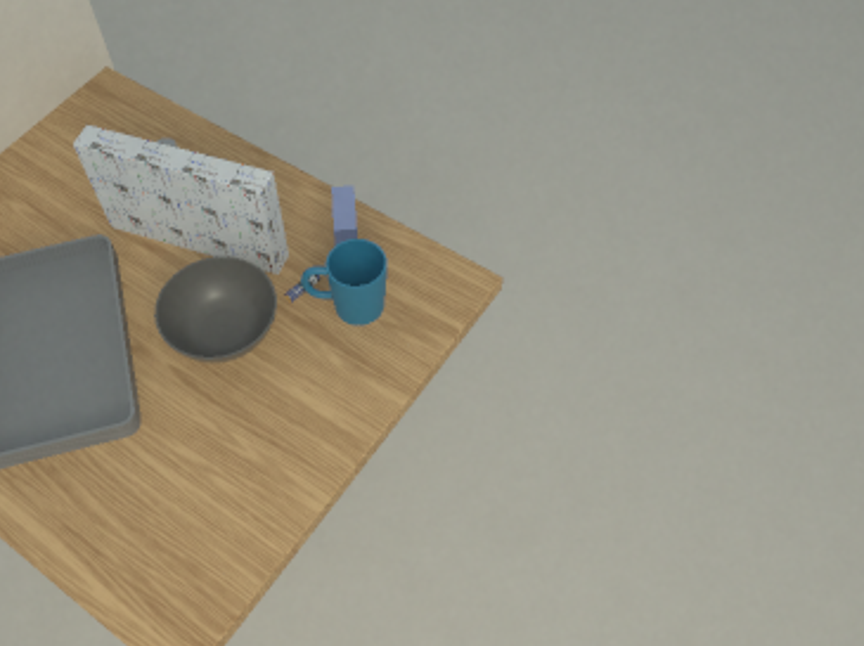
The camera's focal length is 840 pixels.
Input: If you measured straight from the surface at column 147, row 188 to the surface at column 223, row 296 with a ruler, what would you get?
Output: 6.3 inches
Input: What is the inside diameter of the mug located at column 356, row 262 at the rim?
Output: 2.6 inches
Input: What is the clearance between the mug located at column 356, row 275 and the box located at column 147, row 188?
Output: 2.2 inches
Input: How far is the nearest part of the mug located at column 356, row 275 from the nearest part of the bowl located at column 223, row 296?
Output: 1.3 inches
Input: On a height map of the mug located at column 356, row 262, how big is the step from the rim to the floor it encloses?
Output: 3.1 inches
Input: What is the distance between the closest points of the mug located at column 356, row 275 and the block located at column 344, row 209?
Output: 1.9 inches
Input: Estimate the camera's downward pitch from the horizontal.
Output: 57 degrees
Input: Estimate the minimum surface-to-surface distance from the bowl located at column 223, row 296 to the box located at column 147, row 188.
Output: 1.0 inches
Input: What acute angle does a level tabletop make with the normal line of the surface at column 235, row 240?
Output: 0 degrees
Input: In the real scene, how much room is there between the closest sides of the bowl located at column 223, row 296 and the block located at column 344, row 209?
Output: 4.2 inches
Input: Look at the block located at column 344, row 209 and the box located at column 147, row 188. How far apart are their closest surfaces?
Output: 2.4 inches
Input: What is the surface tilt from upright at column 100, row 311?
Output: 90 degrees
